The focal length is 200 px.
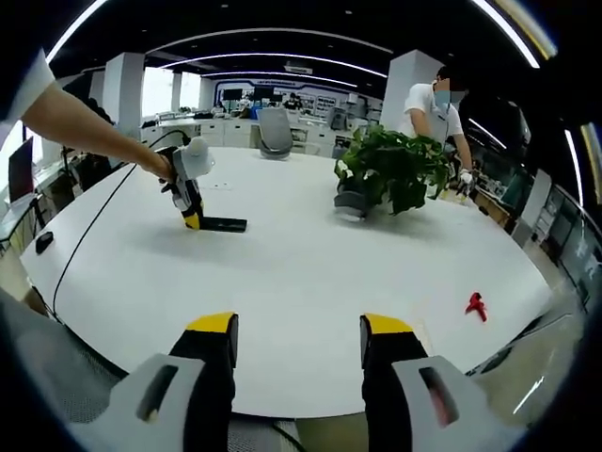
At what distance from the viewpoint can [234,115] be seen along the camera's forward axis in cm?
308.1

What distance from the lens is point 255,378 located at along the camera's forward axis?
0.629 feet

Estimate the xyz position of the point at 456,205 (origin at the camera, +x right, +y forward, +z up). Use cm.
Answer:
(91.7, 89.1, 11.6)

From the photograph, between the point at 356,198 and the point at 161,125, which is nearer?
the point at 356,198

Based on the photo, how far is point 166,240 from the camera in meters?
0.368

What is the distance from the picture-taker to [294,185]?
701 millimetres

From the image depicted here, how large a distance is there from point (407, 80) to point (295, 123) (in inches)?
69.85

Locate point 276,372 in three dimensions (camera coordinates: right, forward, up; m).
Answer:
(-0.030, 0.203, -0.189)

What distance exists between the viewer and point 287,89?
4.580 m

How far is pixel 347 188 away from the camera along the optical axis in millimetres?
602

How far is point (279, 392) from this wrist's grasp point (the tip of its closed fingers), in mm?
162

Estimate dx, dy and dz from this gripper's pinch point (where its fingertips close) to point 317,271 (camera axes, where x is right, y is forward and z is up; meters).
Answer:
(0.022, 0.243, -0.032)

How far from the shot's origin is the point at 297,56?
11.406ft

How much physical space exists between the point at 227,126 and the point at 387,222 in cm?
262.0

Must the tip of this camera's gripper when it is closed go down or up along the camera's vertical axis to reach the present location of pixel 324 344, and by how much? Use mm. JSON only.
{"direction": "down", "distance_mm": 115}

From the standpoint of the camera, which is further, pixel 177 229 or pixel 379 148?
pixel 379 148

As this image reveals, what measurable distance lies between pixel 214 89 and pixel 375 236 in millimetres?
6494

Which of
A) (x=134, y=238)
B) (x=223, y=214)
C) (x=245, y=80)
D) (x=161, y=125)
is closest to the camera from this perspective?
(x=134, y=238)

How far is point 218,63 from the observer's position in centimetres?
375.3

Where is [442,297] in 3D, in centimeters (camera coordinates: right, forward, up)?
(31.7, 33.6, -15.9)

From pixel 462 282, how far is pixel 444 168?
0.360m

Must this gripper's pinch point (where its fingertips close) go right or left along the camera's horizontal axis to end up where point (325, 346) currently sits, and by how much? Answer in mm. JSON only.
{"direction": "right", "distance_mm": 26}

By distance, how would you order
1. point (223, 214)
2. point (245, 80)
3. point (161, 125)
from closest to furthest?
point (223, 214)
point (161, 125)
point (245, 80)

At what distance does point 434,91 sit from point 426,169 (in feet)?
3.058

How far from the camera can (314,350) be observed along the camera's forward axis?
0.238 meters

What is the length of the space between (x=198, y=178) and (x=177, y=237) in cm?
35.3

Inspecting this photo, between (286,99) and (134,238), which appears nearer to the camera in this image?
(134,238)
